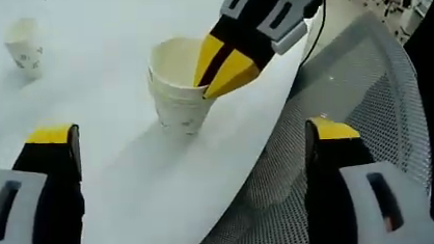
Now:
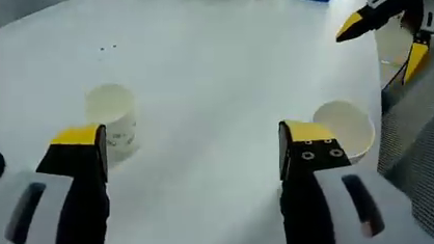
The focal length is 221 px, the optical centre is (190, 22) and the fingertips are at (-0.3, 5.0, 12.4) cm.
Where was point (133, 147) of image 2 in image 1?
[38, 74]
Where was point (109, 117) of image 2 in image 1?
[15, 40]
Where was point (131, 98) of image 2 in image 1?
[39, 26]
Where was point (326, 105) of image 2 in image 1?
[170, 40]
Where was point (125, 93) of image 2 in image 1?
[36, 23]
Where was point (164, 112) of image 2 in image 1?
[74, 50]
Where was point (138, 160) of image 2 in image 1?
[41, 85]
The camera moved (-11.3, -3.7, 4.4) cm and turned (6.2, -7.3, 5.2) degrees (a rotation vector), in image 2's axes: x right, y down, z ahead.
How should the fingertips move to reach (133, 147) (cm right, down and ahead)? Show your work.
Same point in image 1: (38, 74)
Lens distortion: too large to triangulate
Estimated depth: about 26.3 cm
Right of the camera: about -8.0 cm
Down from the camera: about 17.4 cm
Offset = (right, down, depth) - fingertips = (-8.0, 17.4, 26.3) - (-0.3, 5.0, 12.4) = (-7.7, 12.4, 13.9) cm
Would closing now pinch that exact spot? no
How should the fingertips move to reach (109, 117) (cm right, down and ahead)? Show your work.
Same point in image 1: (15, 40)
Lens distortion: too large to triangulate
Estimated depth: about 22.4 cm
Right of the camera: about -9.3 cm
Down from the camera: about 10.9 cm
Offset = (right, down, depth) - fingertips = (-9.3, 10.9, 22.4) - (-0.3, 5.0, 12.4) = (-9.0, 5.9, 10.0) cm
Would closing now pinch that exact spot? no
